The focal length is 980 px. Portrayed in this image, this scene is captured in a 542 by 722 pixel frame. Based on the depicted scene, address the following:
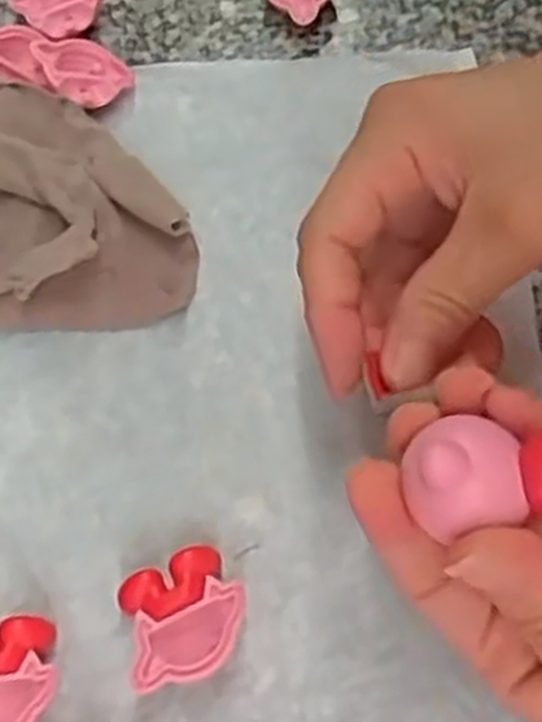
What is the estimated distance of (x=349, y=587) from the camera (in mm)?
304

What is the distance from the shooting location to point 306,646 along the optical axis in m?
0.301

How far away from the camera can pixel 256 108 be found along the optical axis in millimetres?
354

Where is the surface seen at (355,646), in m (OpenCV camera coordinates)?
(0.024, 0.081, 0.299)

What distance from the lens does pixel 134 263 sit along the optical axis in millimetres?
329

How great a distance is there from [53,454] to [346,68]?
17.5 cm

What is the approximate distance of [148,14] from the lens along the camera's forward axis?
0.374 m

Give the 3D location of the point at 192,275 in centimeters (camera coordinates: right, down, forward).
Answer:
(-2.7, -3.0, 33.4)

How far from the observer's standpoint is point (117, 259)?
328mm

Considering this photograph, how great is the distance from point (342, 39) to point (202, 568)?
0.660 feet

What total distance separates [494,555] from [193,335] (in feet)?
0.479

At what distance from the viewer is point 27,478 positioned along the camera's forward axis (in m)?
0.319

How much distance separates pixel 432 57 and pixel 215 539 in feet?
0.629

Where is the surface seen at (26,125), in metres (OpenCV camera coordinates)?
(-0.088, -0.085, 0.339)

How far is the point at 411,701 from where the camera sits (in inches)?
11.56

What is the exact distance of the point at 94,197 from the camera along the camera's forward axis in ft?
1.095
